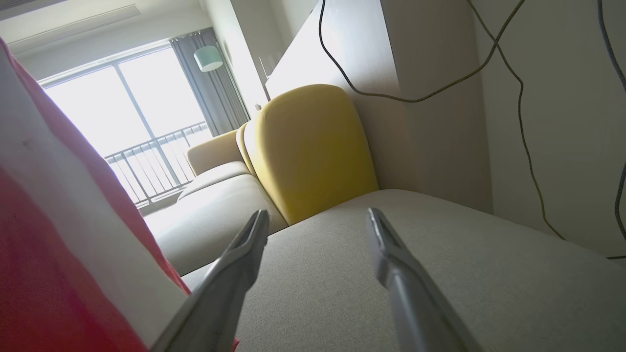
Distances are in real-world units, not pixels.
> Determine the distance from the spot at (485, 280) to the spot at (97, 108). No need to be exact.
~373 cm
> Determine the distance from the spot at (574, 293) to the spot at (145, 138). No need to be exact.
~358 cm
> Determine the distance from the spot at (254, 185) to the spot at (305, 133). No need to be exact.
~63 cm
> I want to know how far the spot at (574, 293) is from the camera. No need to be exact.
~22 cm
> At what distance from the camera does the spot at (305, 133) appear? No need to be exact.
~65 cm
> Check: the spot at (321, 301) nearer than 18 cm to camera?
No
